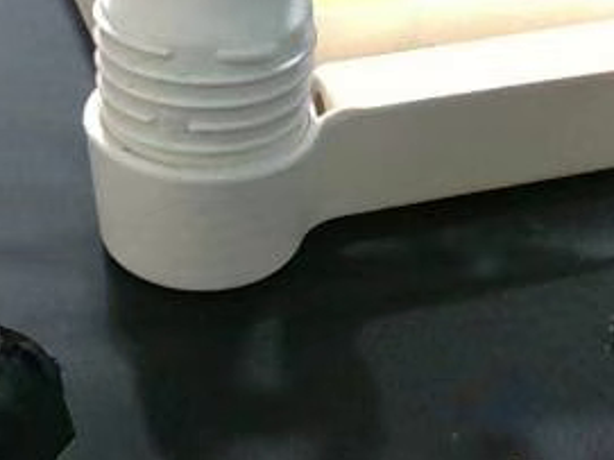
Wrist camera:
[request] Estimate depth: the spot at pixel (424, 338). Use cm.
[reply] 24.2 centimetres
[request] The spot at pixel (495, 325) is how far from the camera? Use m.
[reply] 0.248 metres
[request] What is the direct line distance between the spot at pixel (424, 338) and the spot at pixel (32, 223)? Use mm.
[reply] 116 millimetres
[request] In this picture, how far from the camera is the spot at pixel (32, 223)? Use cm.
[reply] 26.5 centimetres
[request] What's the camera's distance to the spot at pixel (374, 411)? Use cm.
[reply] 22.4 centimetres
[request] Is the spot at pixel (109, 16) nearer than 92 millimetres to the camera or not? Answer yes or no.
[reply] No
